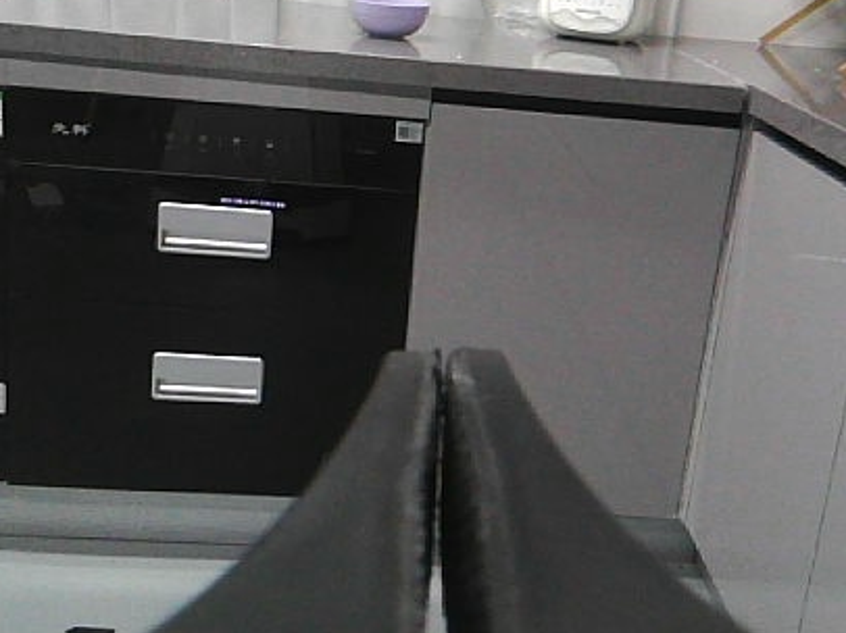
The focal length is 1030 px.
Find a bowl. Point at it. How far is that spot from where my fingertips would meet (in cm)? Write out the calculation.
Where the fingertips would meet: pixel (447, 426), depth: about 12.0 cm
Bowl: pixel (386, 15), depth: about 159.3 cm
Forward = object depth - fingertip depth = 159.3 - 12.0 = 147.3 cm
Right of the fingertips: about -9.2 cm
Down from the fingertips: about -26.8 cm
Distance = sqrt(forward^2 + right^2 + down^2) = sqrt(147.3^2 + (-9.2)^2 + (-26.8)^2) = 150.0 cm
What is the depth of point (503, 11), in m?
2.11
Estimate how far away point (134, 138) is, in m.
1.48
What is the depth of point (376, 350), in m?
1.59
